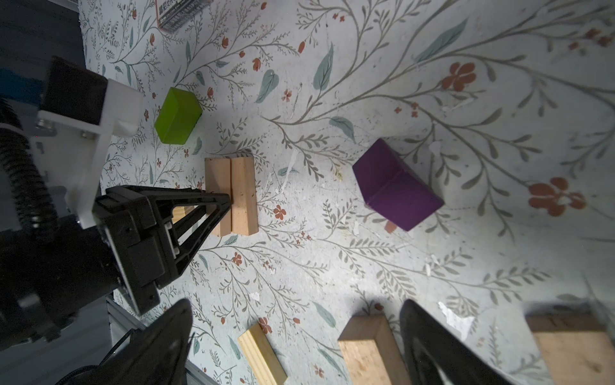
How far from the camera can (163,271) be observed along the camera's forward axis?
15.2cm

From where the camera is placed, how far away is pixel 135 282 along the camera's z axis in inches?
5.32

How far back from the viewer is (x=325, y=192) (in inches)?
7.14

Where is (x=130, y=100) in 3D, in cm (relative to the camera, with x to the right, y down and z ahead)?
(-11.3, -5.6, 14.7)

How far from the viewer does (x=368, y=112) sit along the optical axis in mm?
156

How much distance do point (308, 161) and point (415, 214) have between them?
9.1 centimetres

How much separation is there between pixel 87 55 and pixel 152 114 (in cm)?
34.4

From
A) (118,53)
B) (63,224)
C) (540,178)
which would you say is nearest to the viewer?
(540,178)

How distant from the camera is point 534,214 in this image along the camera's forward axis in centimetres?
11.3

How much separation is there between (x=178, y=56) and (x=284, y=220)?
0.256 m

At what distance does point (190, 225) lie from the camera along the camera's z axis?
0.220 meters

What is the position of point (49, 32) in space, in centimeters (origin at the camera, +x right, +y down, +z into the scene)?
(-57.4, -33.8, 49.8)

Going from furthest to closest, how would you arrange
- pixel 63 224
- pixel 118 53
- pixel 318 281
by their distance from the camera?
pixel 118 53
pixel 318 281
pixel 63 224

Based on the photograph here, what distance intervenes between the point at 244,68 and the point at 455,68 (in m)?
0.181

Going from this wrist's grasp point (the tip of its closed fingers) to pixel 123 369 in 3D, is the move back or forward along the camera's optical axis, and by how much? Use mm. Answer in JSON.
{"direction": "back", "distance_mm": 37}

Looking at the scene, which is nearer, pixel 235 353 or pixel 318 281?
pixel 318 281

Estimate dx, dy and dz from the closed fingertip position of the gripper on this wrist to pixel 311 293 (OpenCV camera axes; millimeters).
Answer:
(14, 41, 105)

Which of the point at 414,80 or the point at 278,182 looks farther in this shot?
the point at 278,182

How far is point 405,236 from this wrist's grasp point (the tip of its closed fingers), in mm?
96

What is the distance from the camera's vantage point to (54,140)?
0.134 m

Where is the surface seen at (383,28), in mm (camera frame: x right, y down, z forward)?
(59, -101, 146)

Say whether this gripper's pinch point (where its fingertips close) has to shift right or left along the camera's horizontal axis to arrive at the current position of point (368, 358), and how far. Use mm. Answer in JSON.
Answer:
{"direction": "right", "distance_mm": 49}

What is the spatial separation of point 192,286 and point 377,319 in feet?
0.884

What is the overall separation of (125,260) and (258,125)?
148mm

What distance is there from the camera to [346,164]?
16.9 centimetres

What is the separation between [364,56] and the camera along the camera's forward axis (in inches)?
6.07

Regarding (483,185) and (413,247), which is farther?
(413,247)
